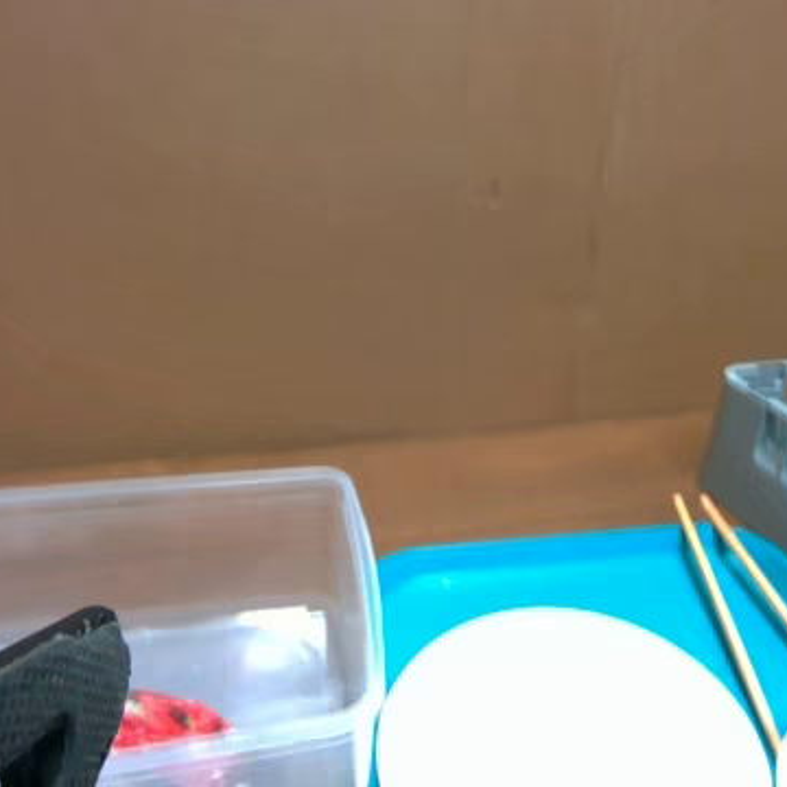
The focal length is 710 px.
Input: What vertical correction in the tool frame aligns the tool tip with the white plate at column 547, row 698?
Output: 24.5 centimetres down
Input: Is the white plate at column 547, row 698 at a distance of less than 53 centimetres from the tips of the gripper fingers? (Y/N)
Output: Y
